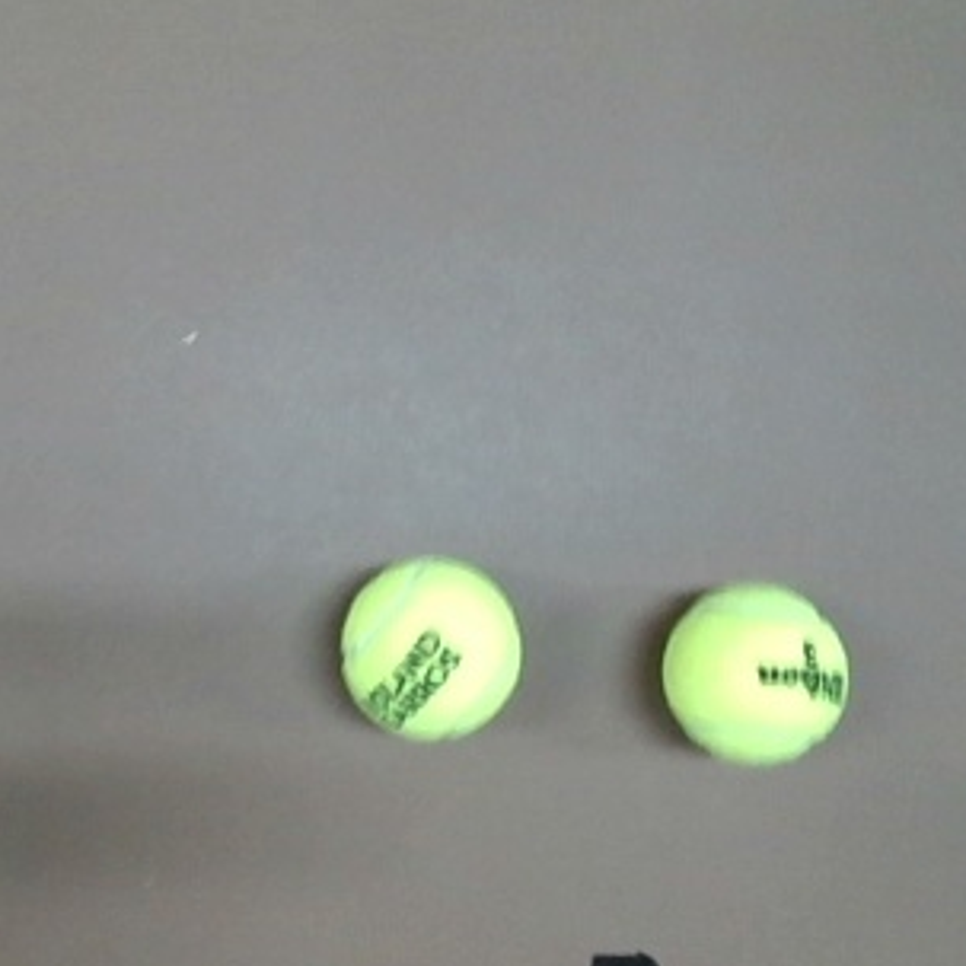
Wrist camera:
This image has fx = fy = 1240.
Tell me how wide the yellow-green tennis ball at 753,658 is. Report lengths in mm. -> roughly 66 mm
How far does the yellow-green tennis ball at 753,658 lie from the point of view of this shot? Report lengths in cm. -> Looks like 45.6 cm.
